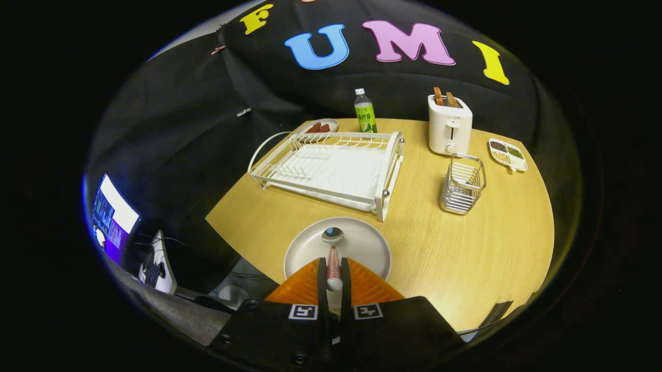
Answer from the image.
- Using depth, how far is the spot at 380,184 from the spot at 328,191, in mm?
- about 115 mm
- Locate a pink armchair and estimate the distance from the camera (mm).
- This image doesn't seem to have a pink armchair in it.
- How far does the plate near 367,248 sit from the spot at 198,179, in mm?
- about 1012 mm
